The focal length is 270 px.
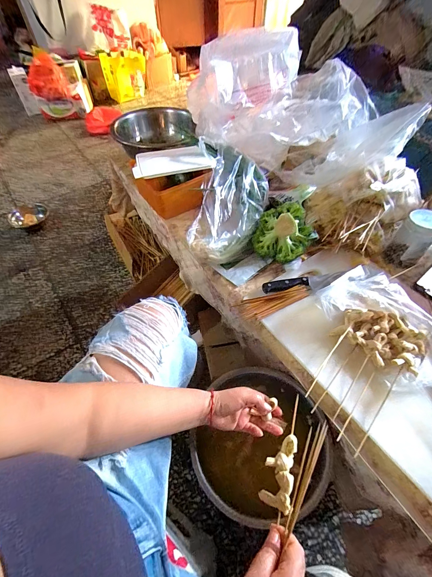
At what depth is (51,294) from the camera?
1.085 metres

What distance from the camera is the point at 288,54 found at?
0.694 m

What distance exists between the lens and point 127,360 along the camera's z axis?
17.05 inches

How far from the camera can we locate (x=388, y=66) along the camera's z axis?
1495 mm

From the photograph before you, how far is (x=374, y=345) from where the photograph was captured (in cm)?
46.8

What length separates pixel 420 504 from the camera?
37.0 cm

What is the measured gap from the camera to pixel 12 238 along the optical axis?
1.271 m

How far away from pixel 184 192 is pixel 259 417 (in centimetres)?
55.7

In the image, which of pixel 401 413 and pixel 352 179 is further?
pixel 352 179

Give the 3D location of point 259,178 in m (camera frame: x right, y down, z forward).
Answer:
(0.115, -0.290, 0.706)

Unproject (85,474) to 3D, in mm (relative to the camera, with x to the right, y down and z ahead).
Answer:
(-132, 188, 266)

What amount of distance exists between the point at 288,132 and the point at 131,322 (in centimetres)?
65.6

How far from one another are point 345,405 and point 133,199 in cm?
91.6

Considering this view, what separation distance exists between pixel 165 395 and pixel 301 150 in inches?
30.83

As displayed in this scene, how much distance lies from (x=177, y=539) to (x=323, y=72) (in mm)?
1213

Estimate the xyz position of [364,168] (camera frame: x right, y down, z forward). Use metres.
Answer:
(0.348, -0.279, 0.627)

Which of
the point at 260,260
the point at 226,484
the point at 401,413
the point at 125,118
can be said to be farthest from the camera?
the point at 125,118

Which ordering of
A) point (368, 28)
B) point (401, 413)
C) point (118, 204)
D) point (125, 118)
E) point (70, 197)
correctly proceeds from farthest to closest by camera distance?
point (368, 28), point (70, 197), point (118, 204), point (125, 118), point (401, 413)

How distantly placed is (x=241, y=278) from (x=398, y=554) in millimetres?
556

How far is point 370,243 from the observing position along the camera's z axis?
64.0 centimetres

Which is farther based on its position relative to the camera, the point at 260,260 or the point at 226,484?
the point at 260,260

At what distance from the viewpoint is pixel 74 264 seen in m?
1.192
